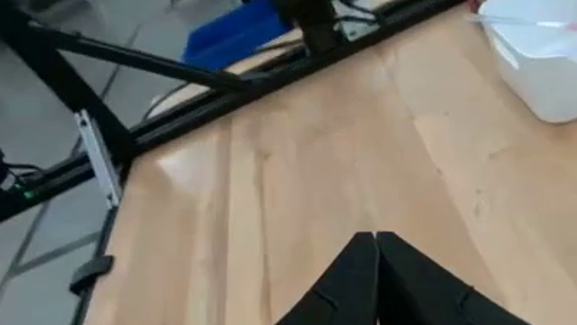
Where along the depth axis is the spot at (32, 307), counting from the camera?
89.0 in
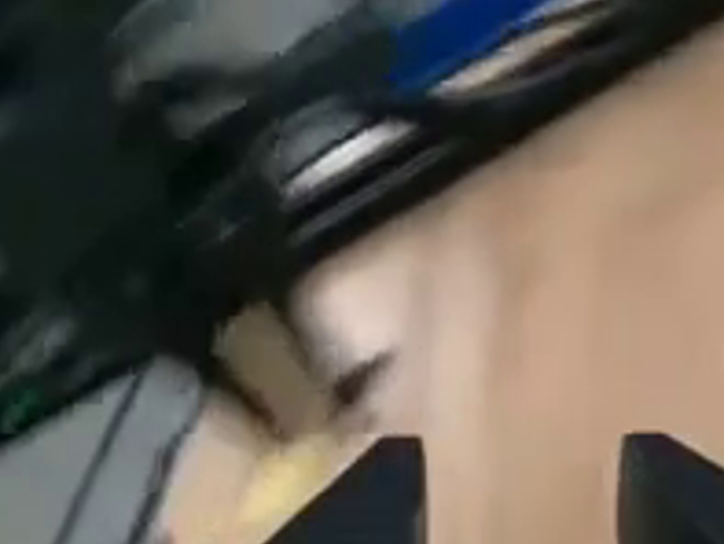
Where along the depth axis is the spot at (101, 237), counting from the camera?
12.7 in
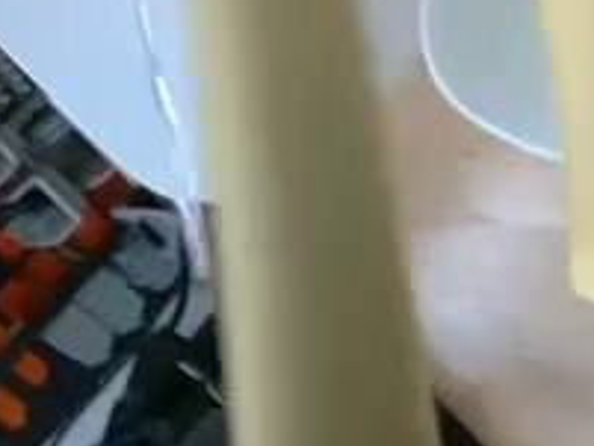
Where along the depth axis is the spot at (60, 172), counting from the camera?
91.0 in
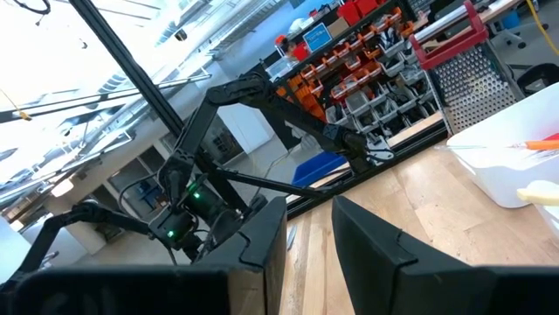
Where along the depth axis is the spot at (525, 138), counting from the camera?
17.8 in
